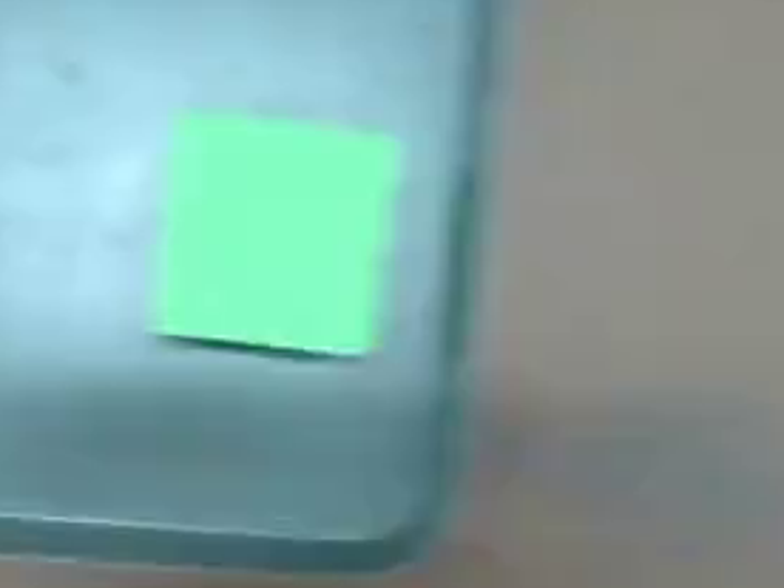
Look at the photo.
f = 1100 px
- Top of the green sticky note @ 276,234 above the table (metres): 0.065
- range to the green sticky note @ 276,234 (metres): 0.298
